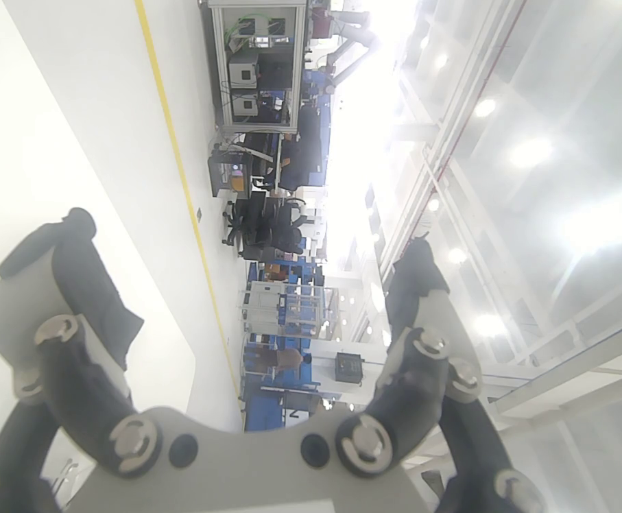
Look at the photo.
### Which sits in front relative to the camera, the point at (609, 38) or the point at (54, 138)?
the point at (54, 138)

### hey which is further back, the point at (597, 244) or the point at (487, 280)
the point at (487, 280)

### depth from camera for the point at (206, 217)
approximately 9.9ft

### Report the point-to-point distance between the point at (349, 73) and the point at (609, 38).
approximately 7.1ft

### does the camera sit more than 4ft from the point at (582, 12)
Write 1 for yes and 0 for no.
1

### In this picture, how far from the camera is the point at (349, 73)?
approximately 10.5ft

